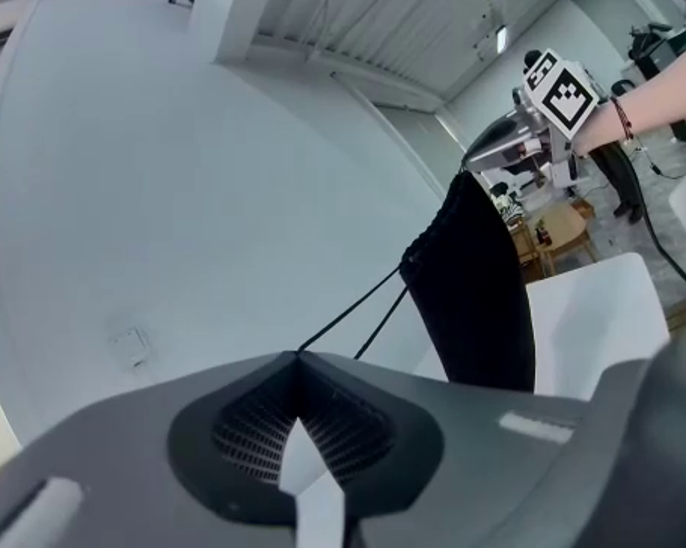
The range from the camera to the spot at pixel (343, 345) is 74.5cm.
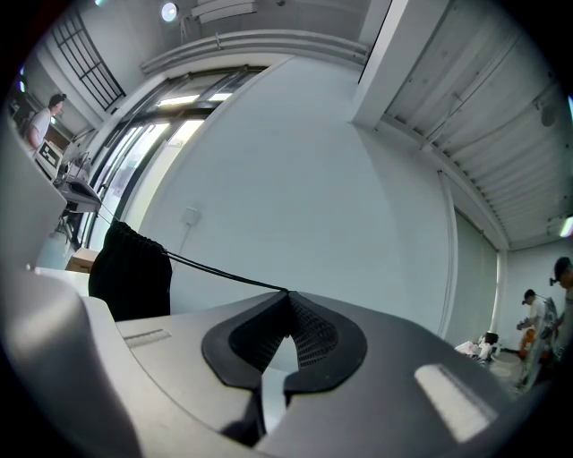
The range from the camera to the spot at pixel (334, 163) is 81.8cm.
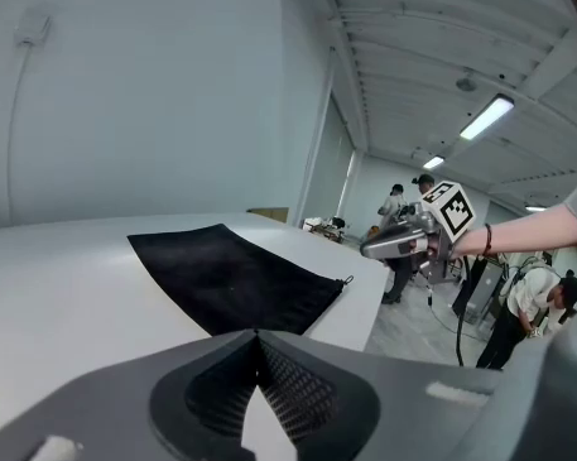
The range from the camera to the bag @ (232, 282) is 27.1cm.
